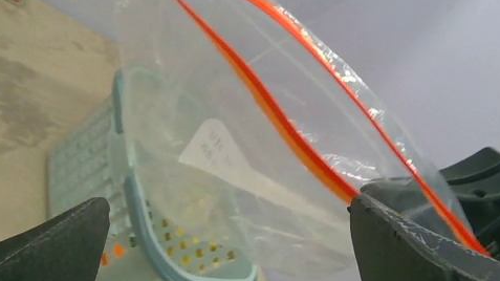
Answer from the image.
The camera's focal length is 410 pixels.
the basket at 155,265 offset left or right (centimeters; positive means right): -7.6
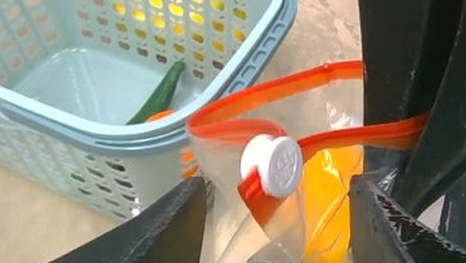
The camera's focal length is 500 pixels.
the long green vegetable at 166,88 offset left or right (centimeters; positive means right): -12.1
